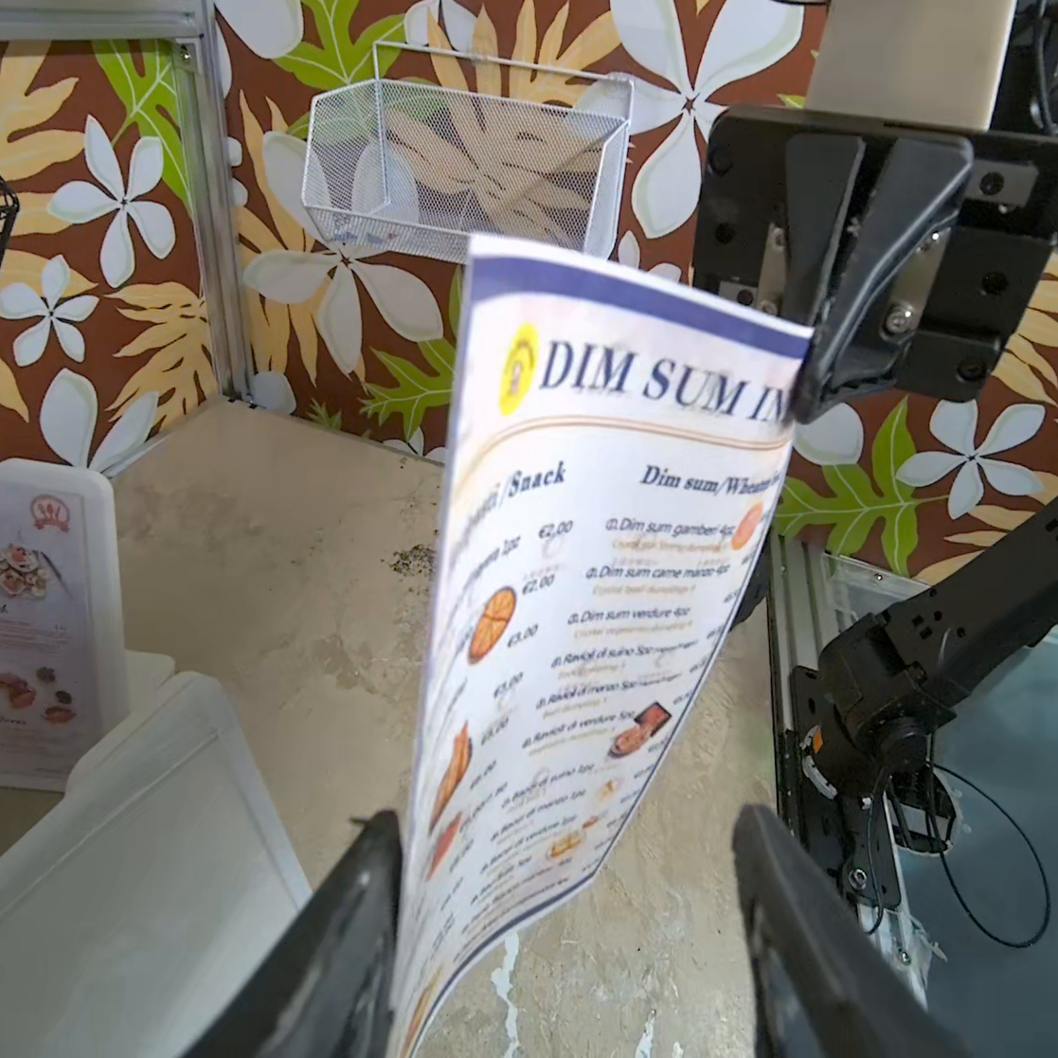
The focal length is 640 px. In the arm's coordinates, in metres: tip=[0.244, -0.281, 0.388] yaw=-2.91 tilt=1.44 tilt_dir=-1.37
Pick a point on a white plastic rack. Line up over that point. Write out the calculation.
White plastic rack: at (145, 865)
Going straight down, the gripper lands: below the picture
Gap right in the picture ≈ -0.148 m
Gap up in the picture ≈ 0.089 m
Picture right, in the arm's axes = (cos(yaw), sin(yaw)) = (cos(-2.91), sin(-2.91)) = (-0.973, -0.230)
Picture up, in the arm's axes = (-sin(yaw), cos(yaw)) = (0.230, -0.973)
Move = gap right × picture right + gap up × picture up = -0.148 × (-0.973, -0.230) + 0.089 × (0.230, -0.973) = (0.164, -0.053) m
Goal = tip + move = (0.244, -0.281) + (0.164, -0.053) = (0.408, -0.334) m
Length of the move = √(0.164² + (-0.053)²) = 0.172 m
Lined up to begin with (within 0.02 m)? 0.172 ≥ 0.02, so no
